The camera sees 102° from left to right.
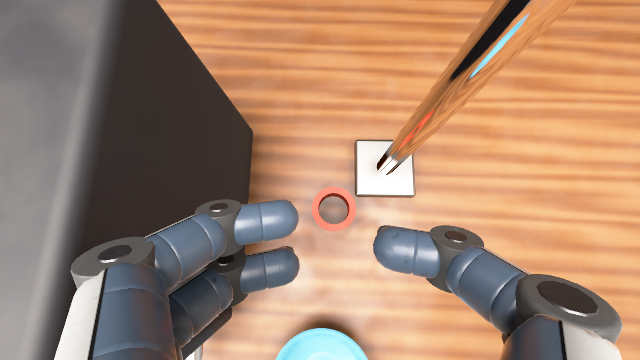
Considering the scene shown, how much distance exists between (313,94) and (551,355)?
328 millimetres

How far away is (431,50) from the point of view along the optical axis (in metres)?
0.35

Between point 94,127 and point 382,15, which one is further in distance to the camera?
point 382,15

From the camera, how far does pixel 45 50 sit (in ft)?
0.36

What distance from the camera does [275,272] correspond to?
10.5cm

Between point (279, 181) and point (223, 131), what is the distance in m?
0.10

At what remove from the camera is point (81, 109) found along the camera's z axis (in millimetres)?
104

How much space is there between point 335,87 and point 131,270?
1.053 ft

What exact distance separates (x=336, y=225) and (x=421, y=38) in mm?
276

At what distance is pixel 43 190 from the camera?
0.319ft

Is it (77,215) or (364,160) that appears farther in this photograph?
(364,160)

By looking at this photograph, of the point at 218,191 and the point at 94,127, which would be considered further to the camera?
the point at 218,191

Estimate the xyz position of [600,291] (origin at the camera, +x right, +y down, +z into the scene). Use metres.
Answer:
(0.306, 0.121, 0.286)

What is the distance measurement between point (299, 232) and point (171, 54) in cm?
21.4

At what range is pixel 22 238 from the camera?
9.4cm

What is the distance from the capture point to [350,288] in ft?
0.97

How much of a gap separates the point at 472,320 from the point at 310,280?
180mm

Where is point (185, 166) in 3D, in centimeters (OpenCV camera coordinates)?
(-8.8, -0.9, 17.2)

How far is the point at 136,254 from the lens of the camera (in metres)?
0.07

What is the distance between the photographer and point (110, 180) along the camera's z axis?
113mm

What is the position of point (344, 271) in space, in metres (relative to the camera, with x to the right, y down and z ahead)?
(0.028, 0.104, 0.298)

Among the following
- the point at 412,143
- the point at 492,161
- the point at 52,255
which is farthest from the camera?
the point at 492,161

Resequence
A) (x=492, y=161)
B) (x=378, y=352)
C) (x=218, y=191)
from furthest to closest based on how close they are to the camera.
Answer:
(x=492, y=161), (x=378, y=352), (x=218, y=191)
